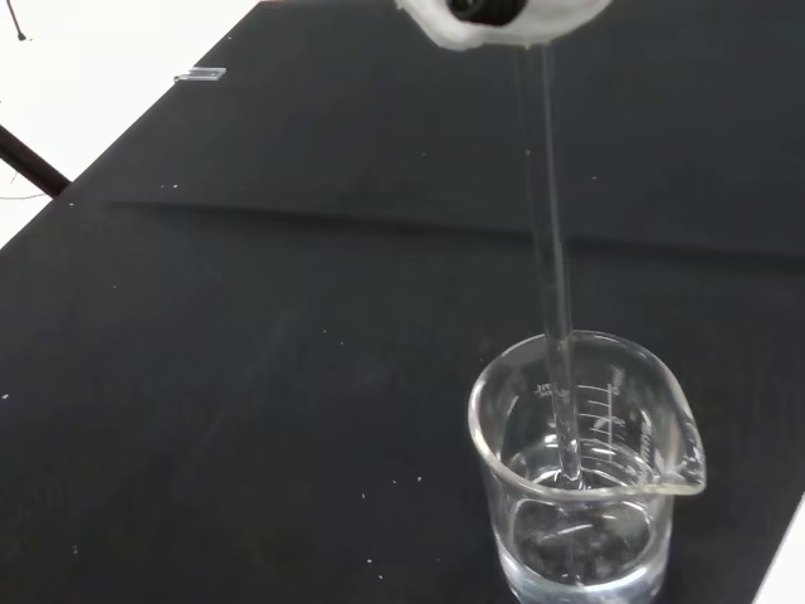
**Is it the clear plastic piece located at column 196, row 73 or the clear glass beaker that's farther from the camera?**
Between the clear plastic piece located at column 196, row 73 and the clear glass beaker, the object deeper in the scene is the clear plastic piece.

